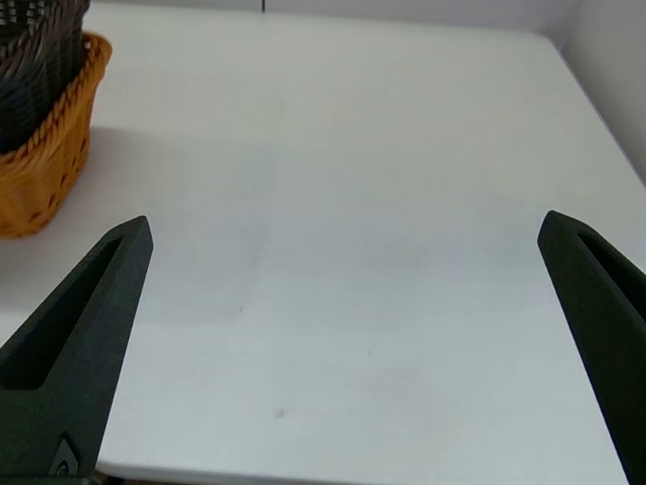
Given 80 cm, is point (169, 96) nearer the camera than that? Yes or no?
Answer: Yes.
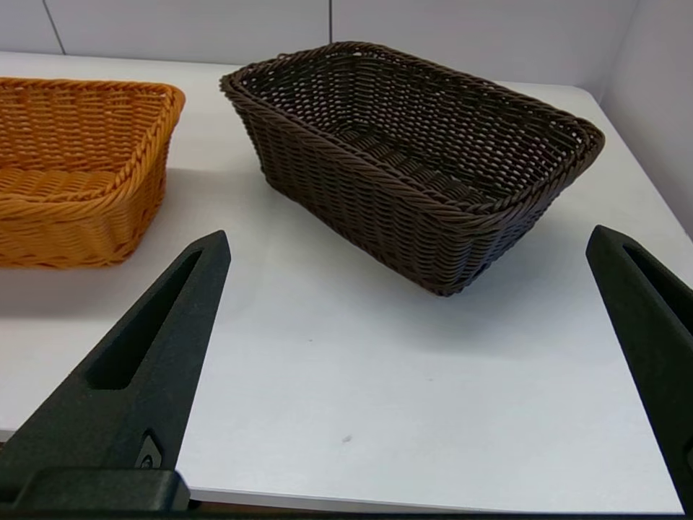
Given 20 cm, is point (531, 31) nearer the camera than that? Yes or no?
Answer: No.
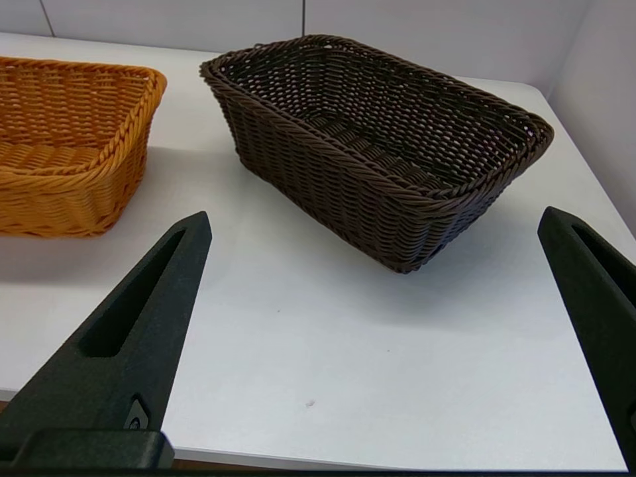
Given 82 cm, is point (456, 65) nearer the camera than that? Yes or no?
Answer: Yes.
